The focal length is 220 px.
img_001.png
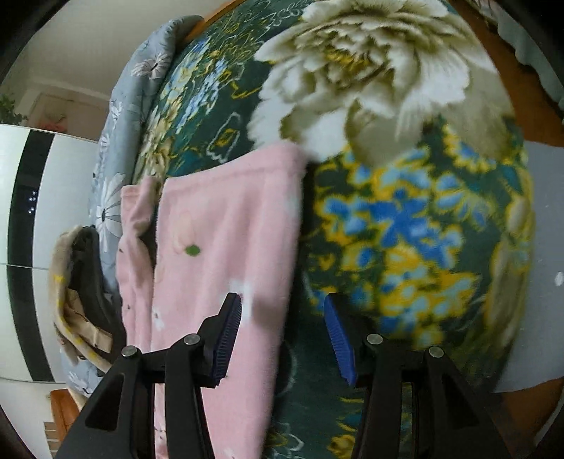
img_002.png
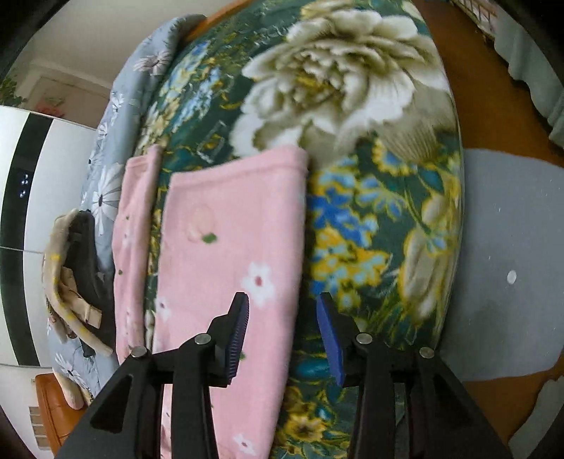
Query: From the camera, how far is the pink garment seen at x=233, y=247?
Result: Around 0.191 meters
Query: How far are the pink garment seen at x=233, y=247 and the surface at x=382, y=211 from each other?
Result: Around 0.127 meters
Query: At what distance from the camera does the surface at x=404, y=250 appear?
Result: Around 0.130 meters
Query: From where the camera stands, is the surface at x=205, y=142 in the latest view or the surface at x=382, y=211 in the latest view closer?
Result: The surface at x=382, y=211 in the latest view
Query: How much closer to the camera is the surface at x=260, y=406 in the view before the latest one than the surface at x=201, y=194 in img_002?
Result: 0.088 meters
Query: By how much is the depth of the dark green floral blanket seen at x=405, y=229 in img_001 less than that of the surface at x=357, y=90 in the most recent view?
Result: 0.048 meters
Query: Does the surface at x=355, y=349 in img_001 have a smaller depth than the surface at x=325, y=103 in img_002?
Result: Yes
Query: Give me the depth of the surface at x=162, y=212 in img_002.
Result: Around 0.285 meters
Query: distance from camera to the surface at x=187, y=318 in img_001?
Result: Around 0.185 meters
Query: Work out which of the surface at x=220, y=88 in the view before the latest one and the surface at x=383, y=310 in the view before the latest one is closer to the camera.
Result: The surface at x=383, y=310 in the view before the latest one
